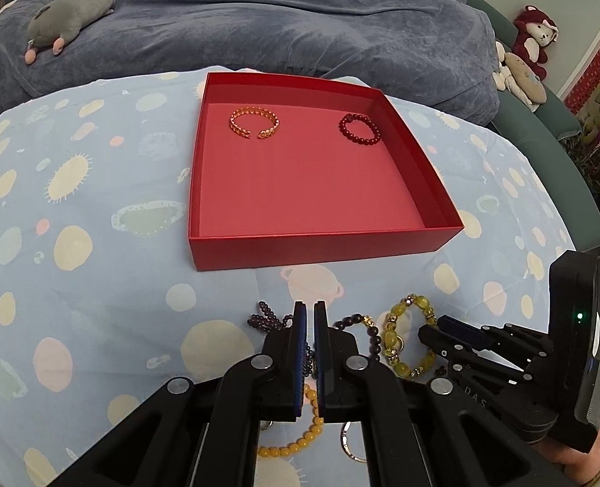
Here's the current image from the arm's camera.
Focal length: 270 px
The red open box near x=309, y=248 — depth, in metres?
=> 0.203 metres.
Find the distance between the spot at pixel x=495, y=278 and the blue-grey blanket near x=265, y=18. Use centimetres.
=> 93.5 centimetres.
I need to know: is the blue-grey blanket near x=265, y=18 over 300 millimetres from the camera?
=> Yes.
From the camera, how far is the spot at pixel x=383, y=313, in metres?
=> 0.222 metres.
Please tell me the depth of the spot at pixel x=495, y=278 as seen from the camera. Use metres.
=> 0.272 metres.
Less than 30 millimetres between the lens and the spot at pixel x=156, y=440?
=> No.
